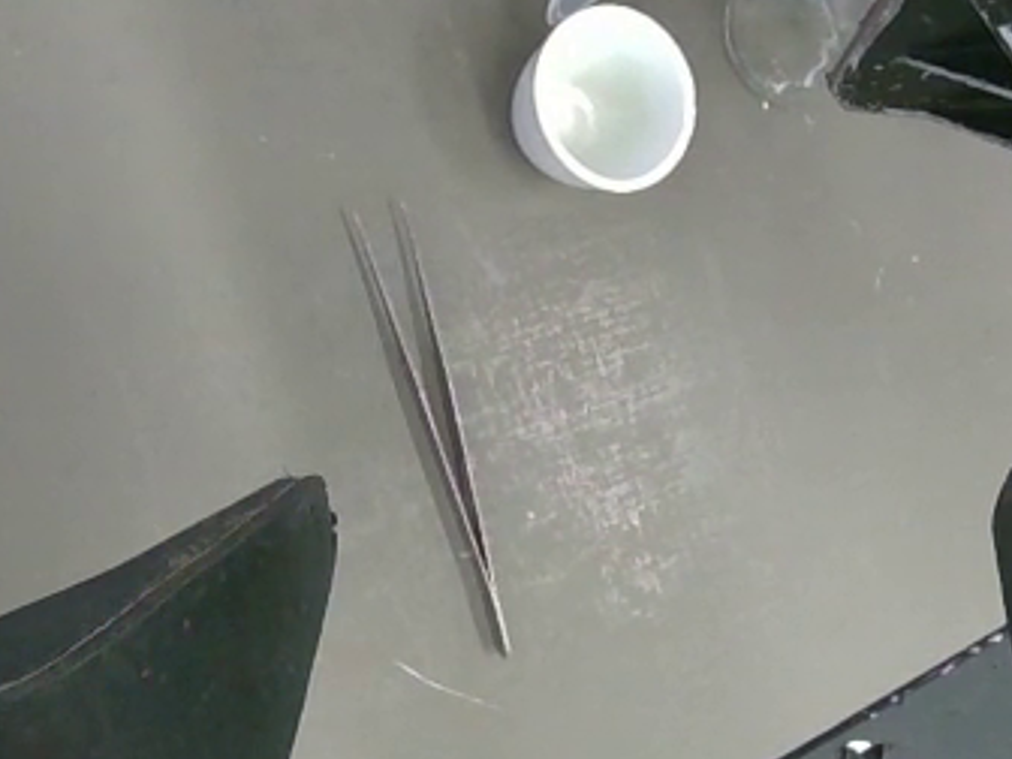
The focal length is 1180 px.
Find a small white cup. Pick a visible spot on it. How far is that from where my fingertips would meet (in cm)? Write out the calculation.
Where the fingertips would meet: pixel (658, 506), depth ~ 14.9 cm
Small white cup: pixel (606, 97), depth ~ 31.7 cm
Forward = object depth - fingertip depth = 31.7 - 14.9 = 16.8 cm
Right of the fingertips ~ -1.3 cm
Down from the fingertips ~ -8.8 cm
Straight-line distance = sqrt(forward**2 + right**2 + down**2) = sqrt(16.8**2 + (-1.3)**2 + (-8.8)**2) = 19.0 cm
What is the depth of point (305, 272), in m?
0.296
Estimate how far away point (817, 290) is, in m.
0.369
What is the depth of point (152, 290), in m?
0.279
